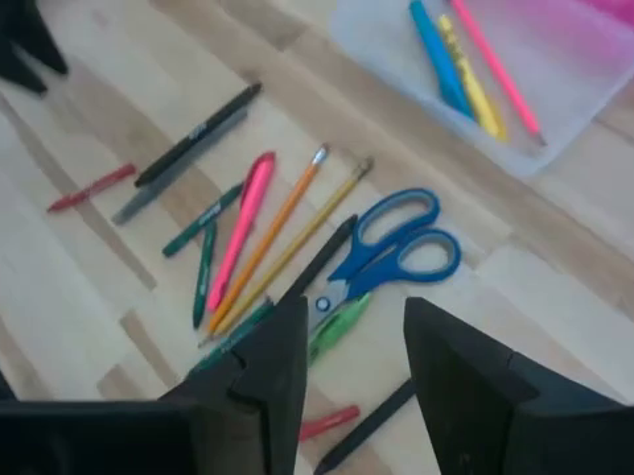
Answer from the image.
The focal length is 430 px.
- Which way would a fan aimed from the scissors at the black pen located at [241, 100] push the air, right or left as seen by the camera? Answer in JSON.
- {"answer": "left"}
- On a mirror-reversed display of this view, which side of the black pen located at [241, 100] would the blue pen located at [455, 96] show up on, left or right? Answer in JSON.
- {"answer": "left"}
